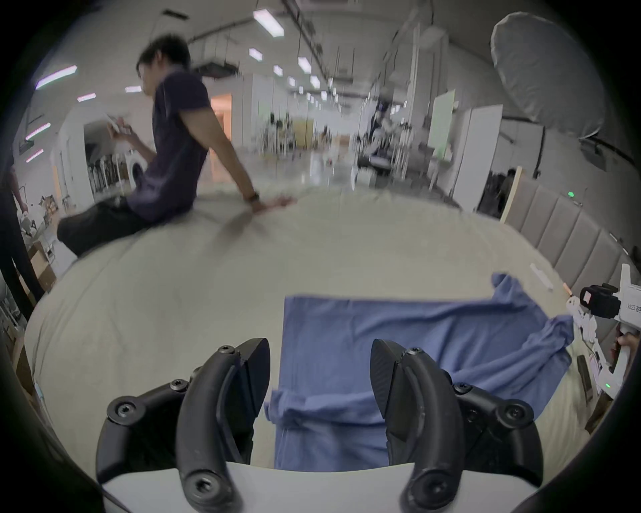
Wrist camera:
<question>Is it the case that the point at <245, 266> is closer to the camera than the point at <420, 192>?
1. No
2. Yes</question>
<answer>2. Yes</answer>
<question>How far apart, point to point, are the point at <420, 192> and the point at <403, 223>?
1. 551.4 cm
2. 308.1 cm
3. 172.2 cm</question>
<answer>2. 308.1 cm</answer>
<question>I want the one farther from the camera, the point at <296, 194> or the point at <346, 306>.
1. the point at <346, 306>
2. the point at <296, 194></question>
<answer>2. the point at <296, 194></answer>
<question>Tell me how far into the scene the point at <461, 116> sits, measured from the camera.
1. 109.7 cm
2. 223.0 cm
3. 53.9 cm</question>
<answer>2. 223.0 cm</answer>
<question>How far off is the point at <296, 194> from the point at <217, 372>?
1. 72.4 cm
2. 150.2 cm</question>
<answer>1. 72.4 cm</answer>
<question>Measured from the camera, is the point at <217, 372> farther than the point at <403, 223>?
1. No
2. Yes</question>
<answer>1. No</answer>
